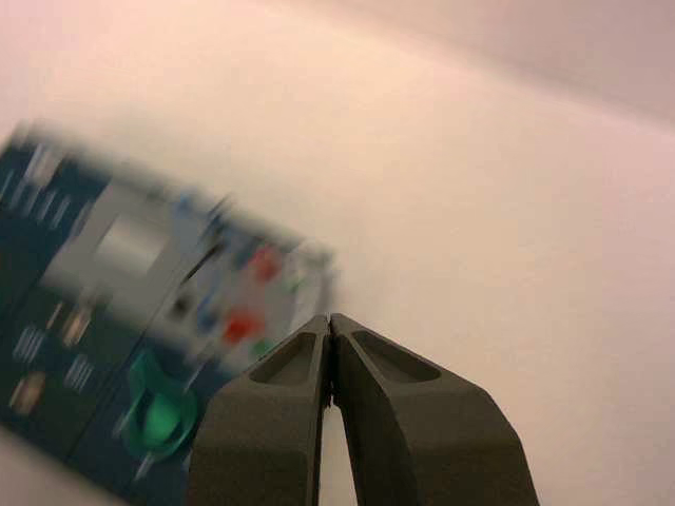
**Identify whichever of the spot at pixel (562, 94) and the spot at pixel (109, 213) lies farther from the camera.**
The spot at pixel (562, 94).

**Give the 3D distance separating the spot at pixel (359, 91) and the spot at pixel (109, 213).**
31.4 cm.

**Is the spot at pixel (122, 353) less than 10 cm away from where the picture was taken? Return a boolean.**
False

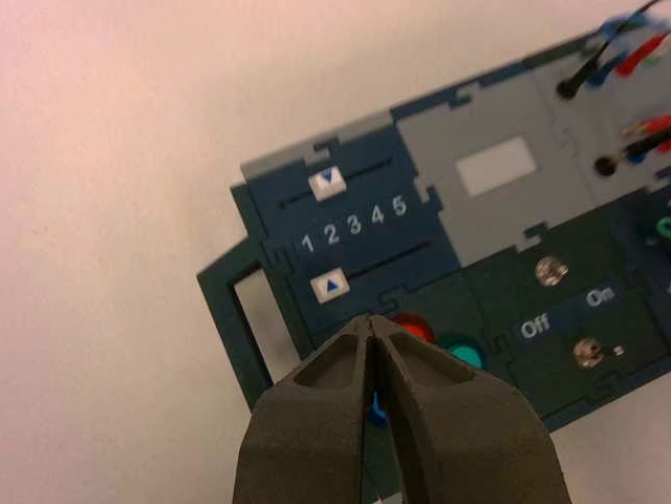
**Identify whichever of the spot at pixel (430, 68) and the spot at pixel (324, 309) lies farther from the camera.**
The spot at pixel (430, 68).

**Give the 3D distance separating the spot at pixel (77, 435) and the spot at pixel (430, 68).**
39.1 cm.

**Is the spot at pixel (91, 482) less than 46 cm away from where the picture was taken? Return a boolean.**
True

